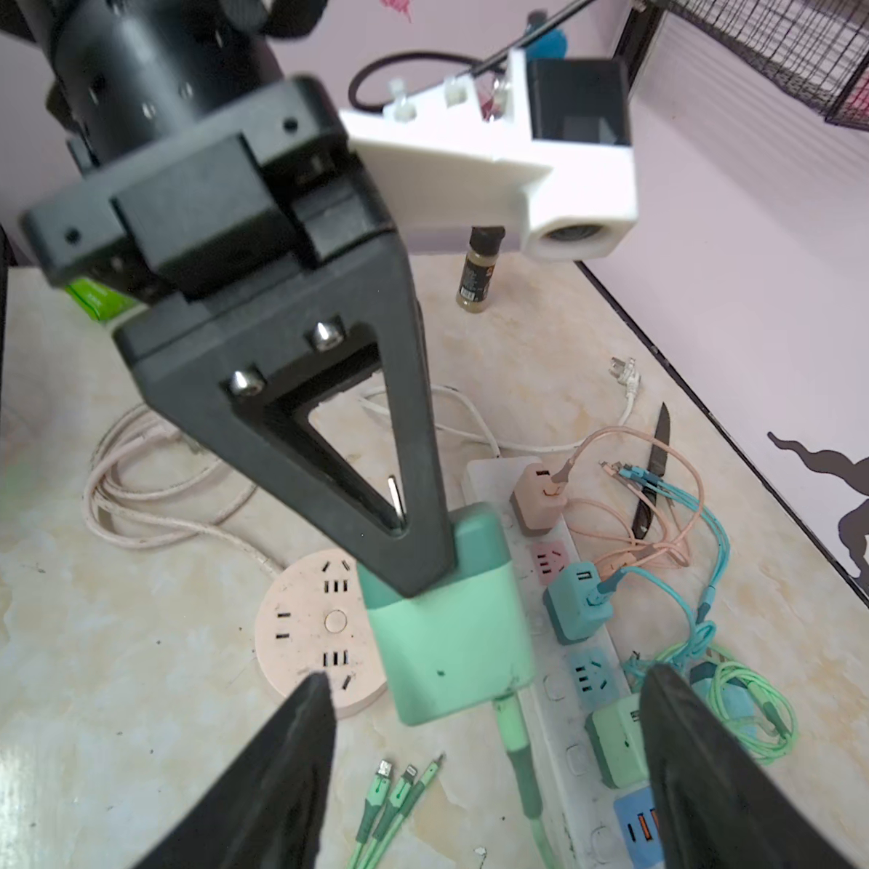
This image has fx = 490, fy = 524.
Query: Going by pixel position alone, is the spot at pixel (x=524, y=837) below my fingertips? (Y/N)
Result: Y
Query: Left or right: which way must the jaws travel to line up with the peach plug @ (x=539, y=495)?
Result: right
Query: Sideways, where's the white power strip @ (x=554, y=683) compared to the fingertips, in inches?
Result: right by 2 inches
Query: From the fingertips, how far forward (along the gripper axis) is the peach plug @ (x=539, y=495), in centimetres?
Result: 26 centimetres
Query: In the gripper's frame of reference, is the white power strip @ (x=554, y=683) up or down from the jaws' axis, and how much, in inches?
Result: down by 9 inches
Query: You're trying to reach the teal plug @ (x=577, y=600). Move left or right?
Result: right
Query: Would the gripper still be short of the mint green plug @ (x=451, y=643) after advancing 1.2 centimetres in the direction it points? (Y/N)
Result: Y
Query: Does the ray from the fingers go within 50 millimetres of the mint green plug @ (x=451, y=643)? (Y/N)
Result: Y
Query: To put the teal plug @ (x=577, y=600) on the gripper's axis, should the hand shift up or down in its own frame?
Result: down
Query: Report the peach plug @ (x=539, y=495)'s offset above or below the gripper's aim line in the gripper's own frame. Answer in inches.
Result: down by 5 inches
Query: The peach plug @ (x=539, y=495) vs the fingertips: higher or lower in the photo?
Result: higher
